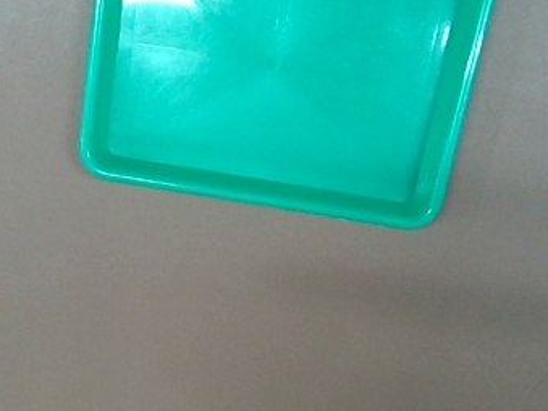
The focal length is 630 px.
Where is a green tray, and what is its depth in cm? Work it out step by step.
Location: (285, 57)
Edge pixels: (90, 26), (470, 87)
Size in pixels = √((470 − 90)² + (87 − 26)²) = 385 px
Real size ≈ 33.6 cm
Distance from the camera = focal length × real size ÷ size in pixels = 630 × 33.6 ÷ 385 = 55.0 cm
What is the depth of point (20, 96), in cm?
58.6
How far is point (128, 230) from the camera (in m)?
0.618
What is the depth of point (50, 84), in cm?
58.2
